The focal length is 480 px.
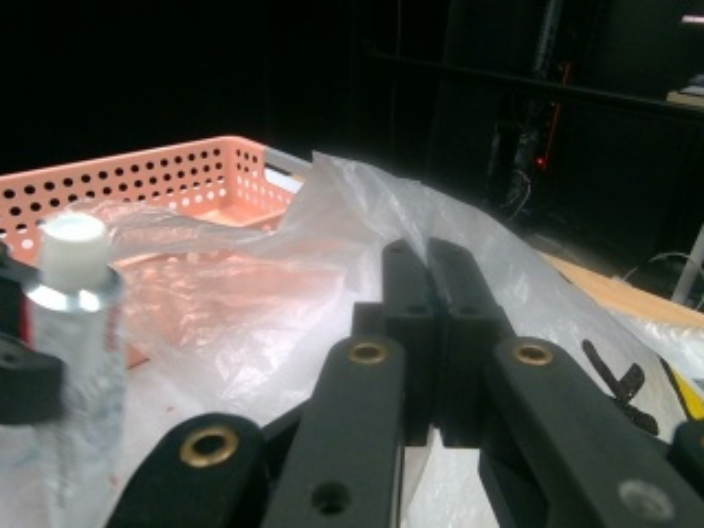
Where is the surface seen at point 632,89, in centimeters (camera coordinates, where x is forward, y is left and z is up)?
(165.6, -101.5, 63.4)

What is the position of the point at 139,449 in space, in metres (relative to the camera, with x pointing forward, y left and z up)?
(0.278, 0.119, -0.105)

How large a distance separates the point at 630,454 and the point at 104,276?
137mm

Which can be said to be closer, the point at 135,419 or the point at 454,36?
the point at 135,419

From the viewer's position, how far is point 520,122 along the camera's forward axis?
181.3 cm

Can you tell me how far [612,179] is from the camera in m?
1.653

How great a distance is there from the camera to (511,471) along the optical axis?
0.072 meters

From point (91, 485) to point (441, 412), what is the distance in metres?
0.136

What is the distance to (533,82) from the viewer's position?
3.349 ft

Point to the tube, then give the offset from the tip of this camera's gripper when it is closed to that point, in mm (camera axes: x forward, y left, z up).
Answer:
(78,320), offset (24, 91, -9)

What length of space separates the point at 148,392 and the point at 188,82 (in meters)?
1.089

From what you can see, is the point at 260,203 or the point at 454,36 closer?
the point at 260,203

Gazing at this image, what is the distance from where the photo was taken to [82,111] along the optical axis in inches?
41.71

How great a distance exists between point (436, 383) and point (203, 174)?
0.501 meters

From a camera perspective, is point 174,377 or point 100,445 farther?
point 174,377

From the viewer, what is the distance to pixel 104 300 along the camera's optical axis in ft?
0.458

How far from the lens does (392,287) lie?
0.296 ft

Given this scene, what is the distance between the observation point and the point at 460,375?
0.257 feet
